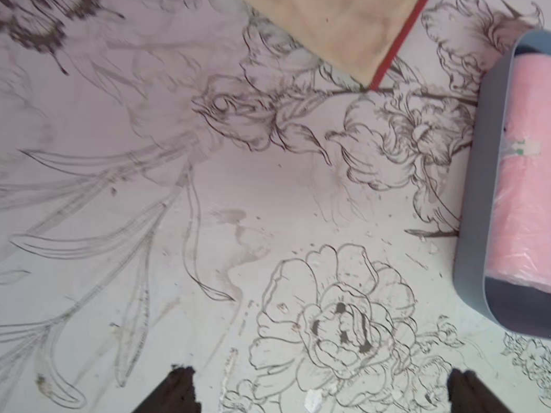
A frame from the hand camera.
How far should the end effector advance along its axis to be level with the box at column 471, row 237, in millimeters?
126
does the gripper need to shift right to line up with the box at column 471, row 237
Yep.
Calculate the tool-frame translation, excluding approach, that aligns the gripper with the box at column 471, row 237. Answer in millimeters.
93 to the right, 38 down
